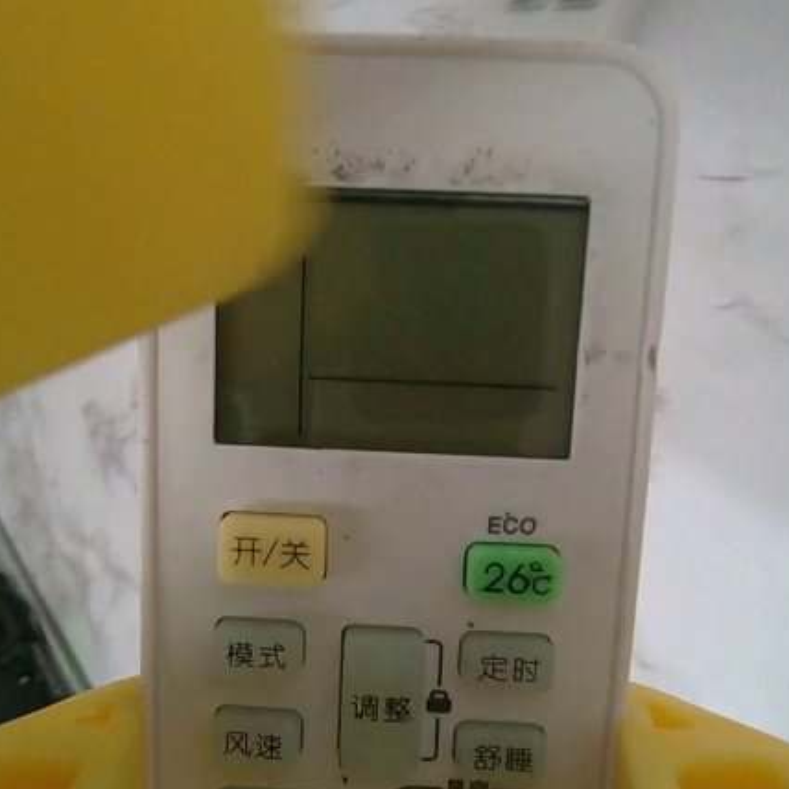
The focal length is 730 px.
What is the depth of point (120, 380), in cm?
41.9
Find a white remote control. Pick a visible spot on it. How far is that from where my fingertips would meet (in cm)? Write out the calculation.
Where the fingertips would meet: at (374, 724), depth ≈ 9.3 cm
White remote control: at (397, 439), depth ≈ 7.5 cm
Ahead = object depth − fingertip depth = 7.5 − 9.3 = -1.8 cm
Right of the fingertips ≈ 0.2 cm
Down from the fingertips ≈ -3.7 cm
Total distance = √(ahead² + right² + down²) = √((-1.8)² + 0.2² + (-3.7)²) = 4.1 cm
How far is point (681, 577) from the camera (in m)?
0.209
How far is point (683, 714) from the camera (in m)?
0.081
